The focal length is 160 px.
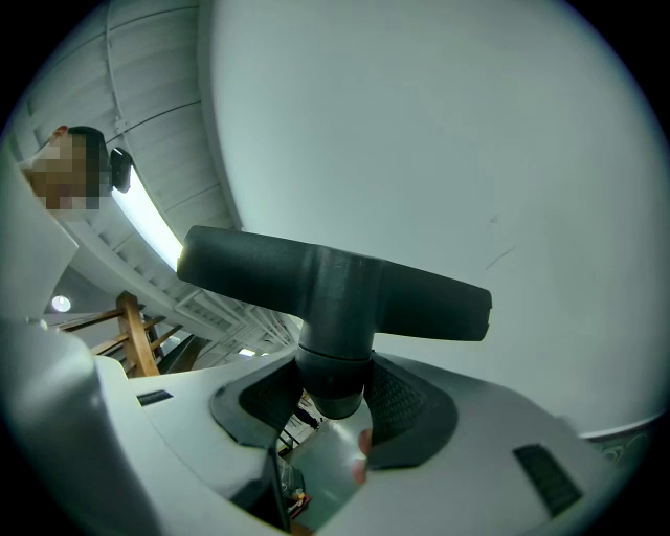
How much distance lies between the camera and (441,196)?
0.645 feet

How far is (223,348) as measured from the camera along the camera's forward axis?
8.683 ft

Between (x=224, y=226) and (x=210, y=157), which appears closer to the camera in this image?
(x=210, y=157)

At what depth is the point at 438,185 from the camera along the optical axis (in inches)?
7.55

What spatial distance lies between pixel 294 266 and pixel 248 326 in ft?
10.917

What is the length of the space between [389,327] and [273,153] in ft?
1.806

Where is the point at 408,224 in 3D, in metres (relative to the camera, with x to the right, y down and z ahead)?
(0.130, -0.081, 0.262)

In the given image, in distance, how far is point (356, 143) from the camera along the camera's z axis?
236 millimetres

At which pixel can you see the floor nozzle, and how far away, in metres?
(336, 282), 0.081 metres

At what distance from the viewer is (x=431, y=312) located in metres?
0.085

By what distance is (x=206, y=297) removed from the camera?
1.592 meters

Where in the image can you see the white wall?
(441,126)

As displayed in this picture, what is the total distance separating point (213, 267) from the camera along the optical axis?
0.087 m

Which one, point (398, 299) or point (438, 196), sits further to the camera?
point (438, 196)

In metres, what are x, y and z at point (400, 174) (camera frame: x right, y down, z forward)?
(0.103, -0.153, 0.221)

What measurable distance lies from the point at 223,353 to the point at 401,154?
13.572ft

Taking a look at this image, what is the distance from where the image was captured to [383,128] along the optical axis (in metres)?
0.191

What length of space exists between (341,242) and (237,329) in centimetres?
307.3

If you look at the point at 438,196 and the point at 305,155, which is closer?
the point at 438,196
